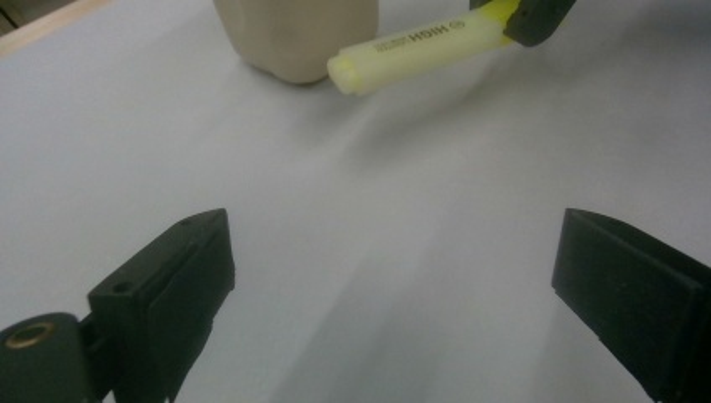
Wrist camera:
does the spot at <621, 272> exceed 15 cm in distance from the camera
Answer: No
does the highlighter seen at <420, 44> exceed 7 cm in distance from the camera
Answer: Yes
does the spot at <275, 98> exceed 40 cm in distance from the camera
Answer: No
